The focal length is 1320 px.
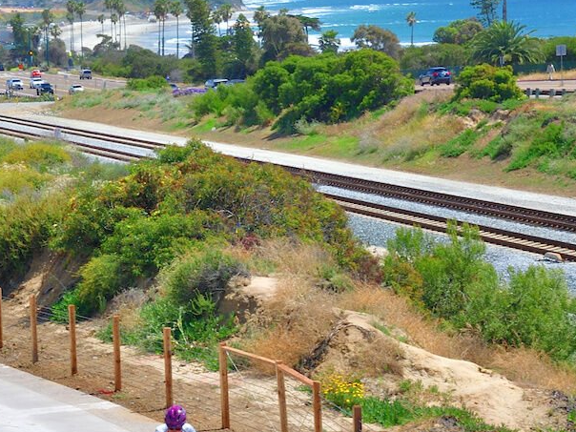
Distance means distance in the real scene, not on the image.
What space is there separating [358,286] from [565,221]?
1420 cm

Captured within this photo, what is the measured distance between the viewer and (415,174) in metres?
50.3

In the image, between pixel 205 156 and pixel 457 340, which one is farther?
pixel 205 156

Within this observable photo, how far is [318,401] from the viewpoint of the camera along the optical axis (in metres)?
13.2

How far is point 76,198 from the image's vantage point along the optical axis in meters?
27.1

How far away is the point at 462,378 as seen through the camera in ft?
55.9

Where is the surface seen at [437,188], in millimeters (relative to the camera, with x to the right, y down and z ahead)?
(4934, -918, 44800)

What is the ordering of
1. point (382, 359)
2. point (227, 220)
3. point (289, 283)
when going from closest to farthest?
1. point (382, 359)
2. point (289, 283)
3. point (227, 220)

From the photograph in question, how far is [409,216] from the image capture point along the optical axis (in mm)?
36516

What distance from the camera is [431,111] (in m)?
56.8

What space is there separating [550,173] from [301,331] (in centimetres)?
2816

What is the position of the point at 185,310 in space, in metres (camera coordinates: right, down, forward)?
(-1.66, 1.54, 21.37)

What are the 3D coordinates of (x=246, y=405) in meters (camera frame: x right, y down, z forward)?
(-0.54, 2.45, 17.02)

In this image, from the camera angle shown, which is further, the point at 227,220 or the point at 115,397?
the point at 227,220

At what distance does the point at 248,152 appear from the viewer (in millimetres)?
59033

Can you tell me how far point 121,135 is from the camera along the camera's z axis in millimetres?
66345

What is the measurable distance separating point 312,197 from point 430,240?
5763mm

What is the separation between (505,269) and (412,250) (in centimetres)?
417

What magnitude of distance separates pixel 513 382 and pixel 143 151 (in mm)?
39284

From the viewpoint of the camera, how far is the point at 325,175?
47067 mm

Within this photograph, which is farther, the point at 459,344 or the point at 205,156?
the point at 205,156

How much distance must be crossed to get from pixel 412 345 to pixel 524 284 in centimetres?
351

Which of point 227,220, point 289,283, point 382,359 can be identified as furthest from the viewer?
point 227,220
